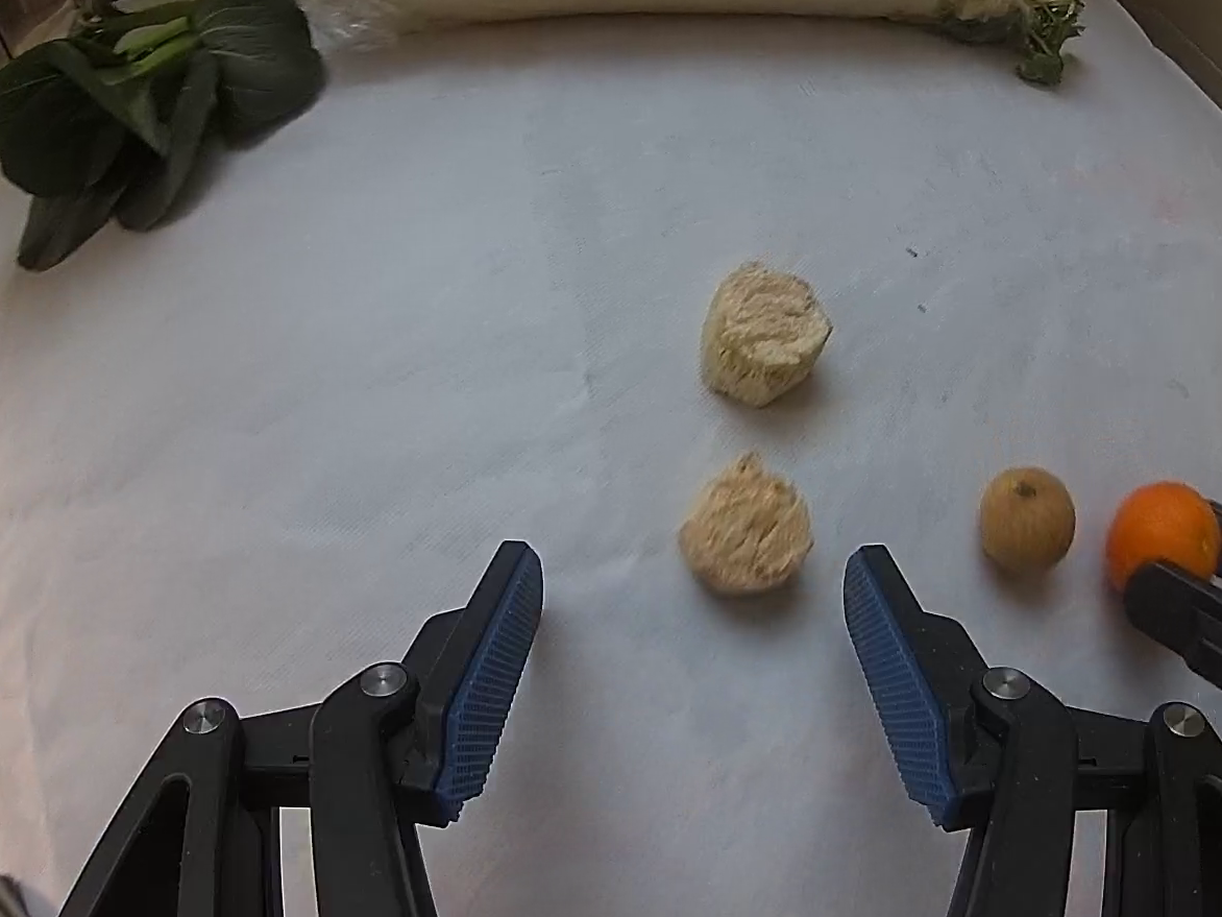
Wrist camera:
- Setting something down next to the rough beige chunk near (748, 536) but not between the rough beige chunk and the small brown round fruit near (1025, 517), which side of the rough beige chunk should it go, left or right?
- left
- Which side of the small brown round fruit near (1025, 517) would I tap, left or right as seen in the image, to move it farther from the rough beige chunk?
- left
